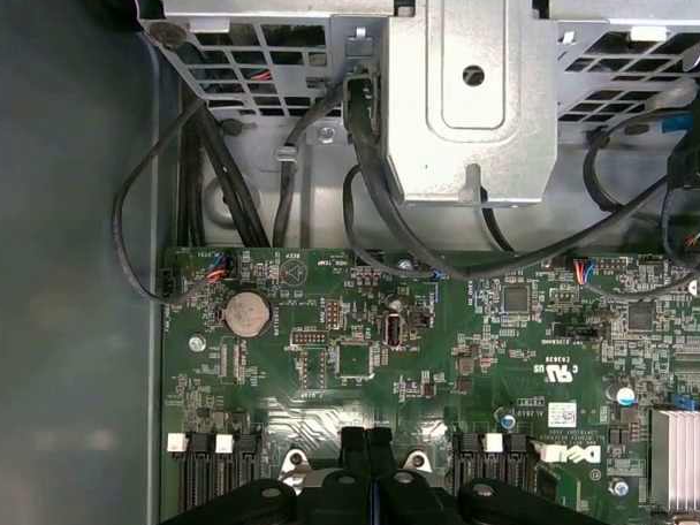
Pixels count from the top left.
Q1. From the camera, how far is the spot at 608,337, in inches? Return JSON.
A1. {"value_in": 8.2}

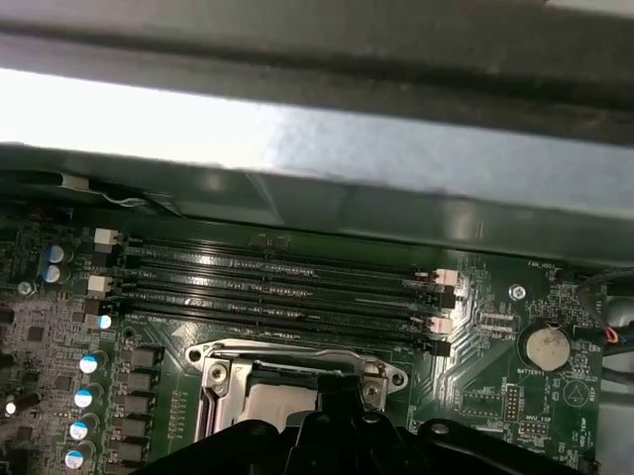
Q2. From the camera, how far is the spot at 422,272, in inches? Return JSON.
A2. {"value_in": 7.1}

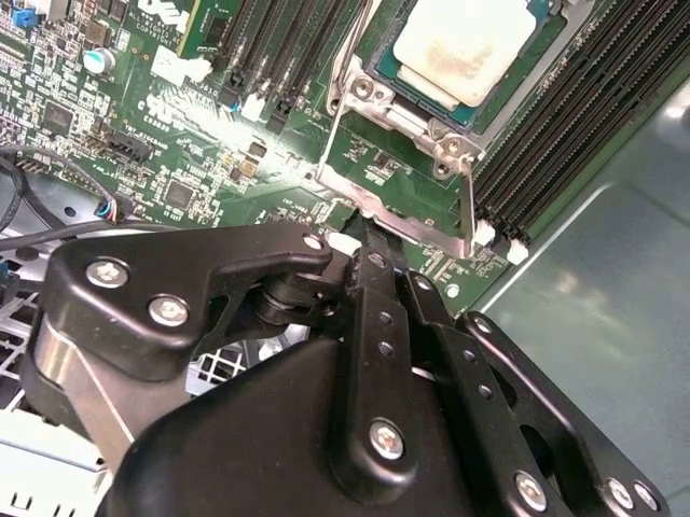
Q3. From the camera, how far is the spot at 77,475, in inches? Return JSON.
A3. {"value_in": 7.3}

